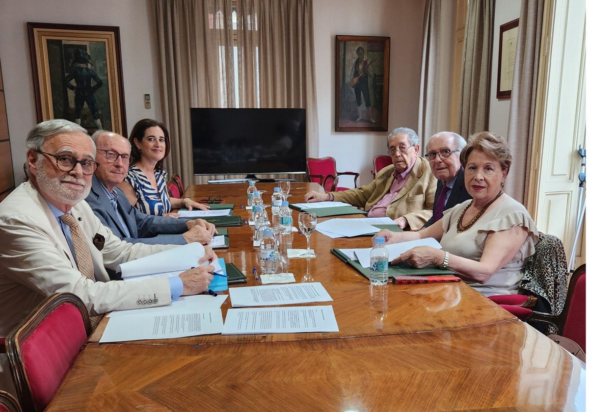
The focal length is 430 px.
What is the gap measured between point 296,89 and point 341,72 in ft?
2.27

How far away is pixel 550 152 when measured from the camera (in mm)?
3805

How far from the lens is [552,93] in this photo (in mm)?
3674

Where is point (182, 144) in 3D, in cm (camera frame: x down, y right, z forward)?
(-82, -150, 570)

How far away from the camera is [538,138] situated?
3.76 meters

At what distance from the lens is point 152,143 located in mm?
3119

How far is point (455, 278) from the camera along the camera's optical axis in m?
1.51

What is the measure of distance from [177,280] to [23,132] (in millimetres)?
5174

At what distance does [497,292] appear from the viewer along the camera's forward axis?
177 centimetres

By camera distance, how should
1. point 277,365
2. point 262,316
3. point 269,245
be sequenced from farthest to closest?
point 269,245, point 262,316, point 277,365

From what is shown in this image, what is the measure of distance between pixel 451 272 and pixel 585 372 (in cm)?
66

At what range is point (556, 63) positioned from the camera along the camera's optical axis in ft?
11.9

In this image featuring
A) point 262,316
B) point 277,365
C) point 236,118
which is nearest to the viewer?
point 277,365

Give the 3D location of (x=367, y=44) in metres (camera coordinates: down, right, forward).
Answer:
(-2.27, 1.03, 6.01)

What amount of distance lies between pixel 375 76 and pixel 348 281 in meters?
5.16

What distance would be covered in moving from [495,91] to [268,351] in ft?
14.5

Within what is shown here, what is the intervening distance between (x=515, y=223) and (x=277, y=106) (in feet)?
15.0

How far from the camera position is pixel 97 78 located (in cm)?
545

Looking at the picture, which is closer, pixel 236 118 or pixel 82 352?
pixel 82 352

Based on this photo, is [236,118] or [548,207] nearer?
[548,207]

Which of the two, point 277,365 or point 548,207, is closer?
point 277,365

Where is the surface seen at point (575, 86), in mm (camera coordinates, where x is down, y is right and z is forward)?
(-1054, 2463, 3748)

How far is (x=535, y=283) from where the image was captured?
5.71ft
